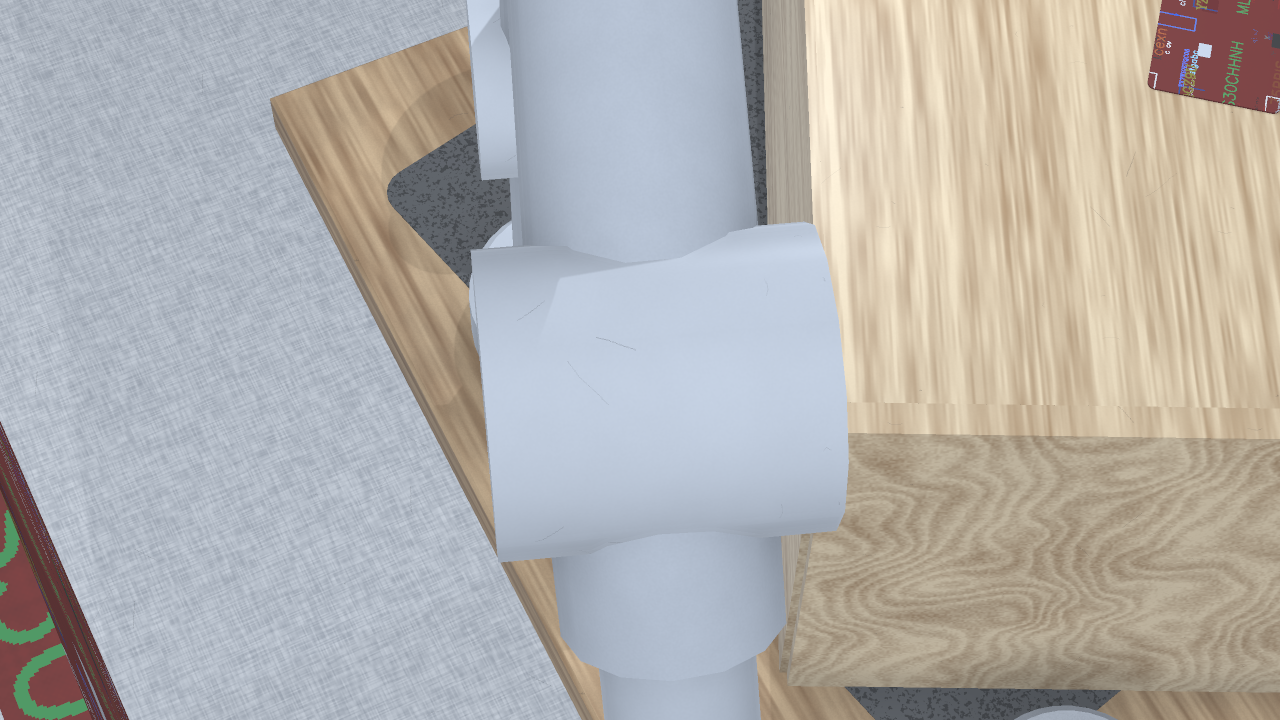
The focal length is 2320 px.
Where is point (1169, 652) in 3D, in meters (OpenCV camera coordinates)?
(0.232, 0.128, 1.017)

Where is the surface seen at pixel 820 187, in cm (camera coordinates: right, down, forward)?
(7.1, -6.8, 91.6)

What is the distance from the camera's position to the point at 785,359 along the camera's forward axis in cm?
57.1

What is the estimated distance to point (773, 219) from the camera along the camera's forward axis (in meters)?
1.14

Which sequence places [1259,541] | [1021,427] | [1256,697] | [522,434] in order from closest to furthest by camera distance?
1. [522,434]
2. [1021,427]
3. [1259,541]
4. [1256,697]

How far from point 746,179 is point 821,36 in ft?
1.18

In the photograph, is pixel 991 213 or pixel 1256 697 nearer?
pixel 991 213

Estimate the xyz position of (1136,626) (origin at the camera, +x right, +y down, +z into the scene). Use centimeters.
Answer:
(21.2, 11.4, 99.5)

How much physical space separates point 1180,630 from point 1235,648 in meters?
0.03

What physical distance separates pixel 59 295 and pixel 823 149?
4.091 feet

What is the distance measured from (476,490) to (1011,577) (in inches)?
10.79

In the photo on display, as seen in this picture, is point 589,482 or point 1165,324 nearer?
point 589,482

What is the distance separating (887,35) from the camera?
37.68 inches

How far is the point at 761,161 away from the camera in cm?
120.5

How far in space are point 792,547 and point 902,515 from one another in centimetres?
8.7

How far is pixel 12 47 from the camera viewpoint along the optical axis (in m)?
2.17

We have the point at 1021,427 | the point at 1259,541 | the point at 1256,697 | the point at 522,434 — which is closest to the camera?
the point at 522,434

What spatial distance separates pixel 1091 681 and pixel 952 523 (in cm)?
17.0

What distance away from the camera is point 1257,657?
102.1 cm

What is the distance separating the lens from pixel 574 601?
615mm

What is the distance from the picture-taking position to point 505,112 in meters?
0.95

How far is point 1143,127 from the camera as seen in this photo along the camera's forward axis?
934mm

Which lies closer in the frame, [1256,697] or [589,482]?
[589,482]
